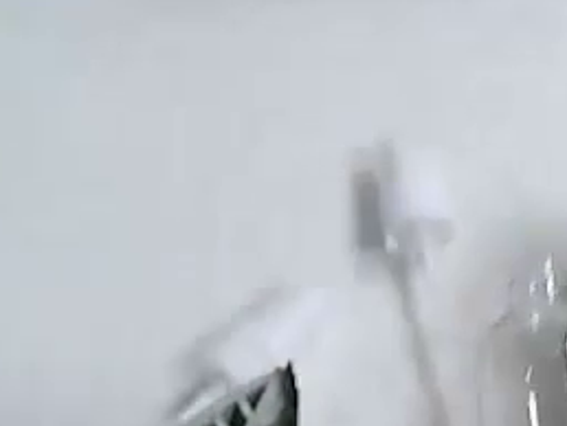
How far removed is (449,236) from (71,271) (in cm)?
12.6

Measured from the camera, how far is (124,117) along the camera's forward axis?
1.224 feet

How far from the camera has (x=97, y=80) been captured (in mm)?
385

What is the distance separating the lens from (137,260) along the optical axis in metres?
0.34

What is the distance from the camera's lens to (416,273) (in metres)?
0.32

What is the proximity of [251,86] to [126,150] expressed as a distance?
0.171 feet

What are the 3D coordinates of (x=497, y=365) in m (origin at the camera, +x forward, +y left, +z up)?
(0.302, -0.066, -0.047)

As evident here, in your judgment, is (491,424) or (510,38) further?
(510,38)

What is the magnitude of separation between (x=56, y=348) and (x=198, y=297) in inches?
1.84

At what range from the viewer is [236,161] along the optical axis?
0.36 m

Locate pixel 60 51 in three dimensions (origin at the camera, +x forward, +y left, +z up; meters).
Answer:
(0.395, 0.087, 0.063)

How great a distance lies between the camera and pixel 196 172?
13.99 inches

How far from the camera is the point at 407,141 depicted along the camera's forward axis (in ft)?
1.15

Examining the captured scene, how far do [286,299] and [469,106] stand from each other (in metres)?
0.10

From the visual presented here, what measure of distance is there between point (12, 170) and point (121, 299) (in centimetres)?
7.1

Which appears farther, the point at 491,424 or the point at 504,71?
the point at 504,71

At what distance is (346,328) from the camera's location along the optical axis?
1.032 feet

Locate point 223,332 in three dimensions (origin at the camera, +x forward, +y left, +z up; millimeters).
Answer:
(317, 19, -38)

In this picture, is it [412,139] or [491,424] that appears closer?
[491,424]

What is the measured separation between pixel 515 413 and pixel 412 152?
0.10 metres

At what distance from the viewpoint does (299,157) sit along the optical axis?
354mm
